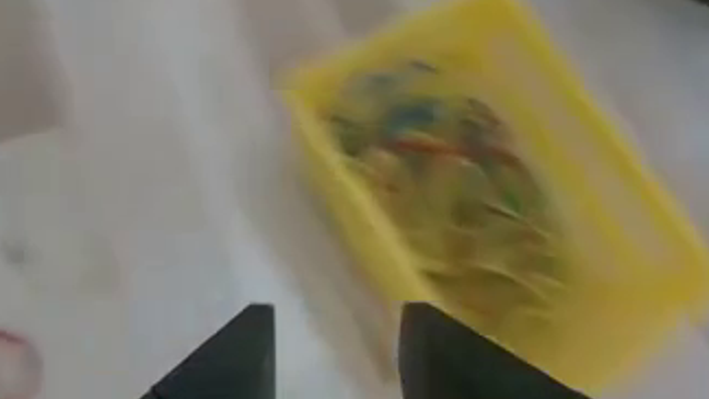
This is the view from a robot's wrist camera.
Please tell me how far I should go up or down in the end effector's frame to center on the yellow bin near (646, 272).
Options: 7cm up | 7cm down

7cm down

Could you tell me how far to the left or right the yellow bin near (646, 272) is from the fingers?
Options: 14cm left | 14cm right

14cm right

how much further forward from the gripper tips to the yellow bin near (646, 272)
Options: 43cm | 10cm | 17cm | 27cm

17cm

